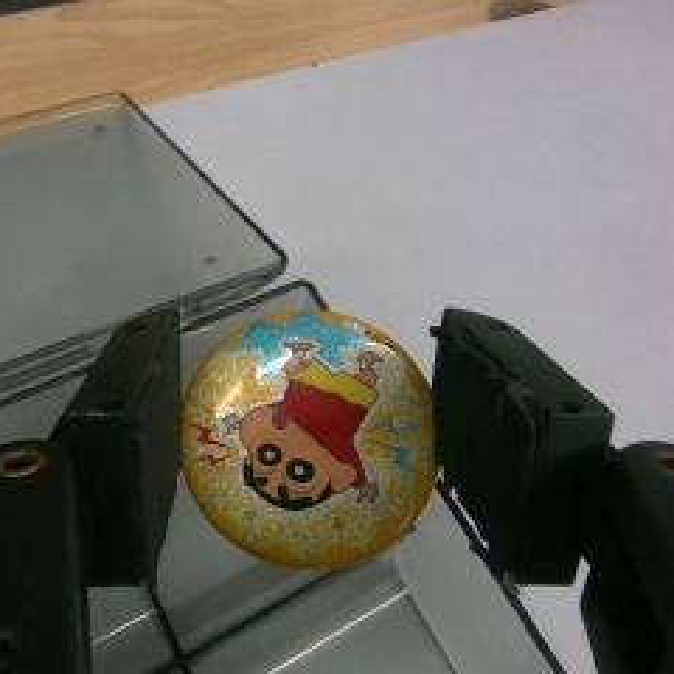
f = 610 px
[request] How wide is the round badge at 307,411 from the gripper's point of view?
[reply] approximately 37 mm
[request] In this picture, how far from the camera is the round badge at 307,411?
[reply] approximately 89 mm
